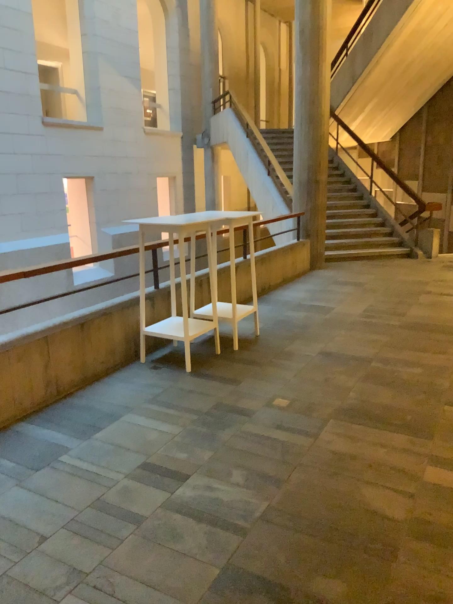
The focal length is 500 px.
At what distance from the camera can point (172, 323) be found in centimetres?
425

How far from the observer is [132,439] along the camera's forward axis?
9.79 feet

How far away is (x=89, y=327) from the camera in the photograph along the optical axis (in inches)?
151

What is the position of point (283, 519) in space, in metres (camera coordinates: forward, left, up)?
(2.26, -0.26, -1.00)

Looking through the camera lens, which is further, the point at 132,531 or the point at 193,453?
the point at 193,453

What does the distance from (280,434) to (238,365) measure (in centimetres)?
113

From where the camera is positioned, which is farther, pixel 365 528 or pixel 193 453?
pixel 193 453

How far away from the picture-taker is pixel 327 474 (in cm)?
259

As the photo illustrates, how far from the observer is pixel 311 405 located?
3.36 metres

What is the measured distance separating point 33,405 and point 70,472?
875 mm

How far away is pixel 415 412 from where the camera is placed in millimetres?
3211

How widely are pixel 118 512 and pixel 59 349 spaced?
1523 mm

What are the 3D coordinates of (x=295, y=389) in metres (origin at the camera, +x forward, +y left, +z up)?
(3.63, -0.50, -0.67)

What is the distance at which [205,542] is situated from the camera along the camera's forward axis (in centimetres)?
213

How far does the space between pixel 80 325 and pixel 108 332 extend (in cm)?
34

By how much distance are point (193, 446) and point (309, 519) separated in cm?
87

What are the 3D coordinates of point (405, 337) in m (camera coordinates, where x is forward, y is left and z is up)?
(4.66, -1.66, -0.39)

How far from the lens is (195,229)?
13.2 feet

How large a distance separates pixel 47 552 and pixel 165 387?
66.2 inches

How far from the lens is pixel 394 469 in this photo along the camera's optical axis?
2613 mm
